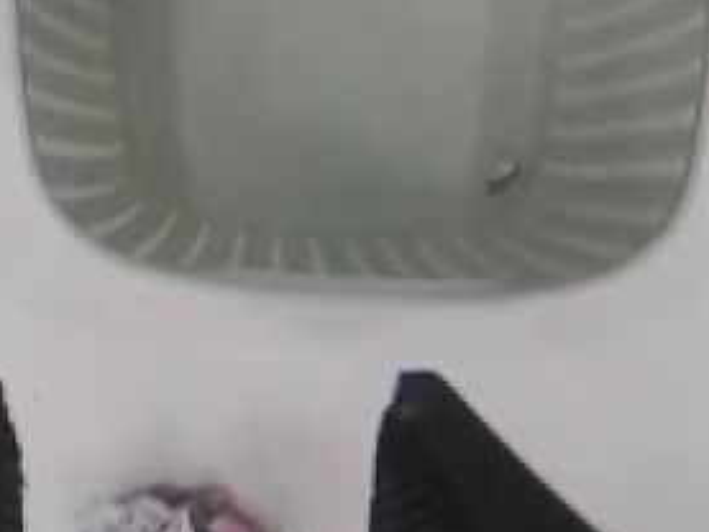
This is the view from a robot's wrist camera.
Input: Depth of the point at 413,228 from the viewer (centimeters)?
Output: approx. 36 cm
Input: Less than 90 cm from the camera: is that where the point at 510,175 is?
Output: yes
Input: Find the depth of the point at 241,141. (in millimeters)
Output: approx. 360 mm
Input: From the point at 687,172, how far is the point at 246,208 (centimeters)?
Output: approx. 13 cm
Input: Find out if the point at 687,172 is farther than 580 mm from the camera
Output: no
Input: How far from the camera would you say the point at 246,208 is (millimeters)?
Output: approx. 360 mm
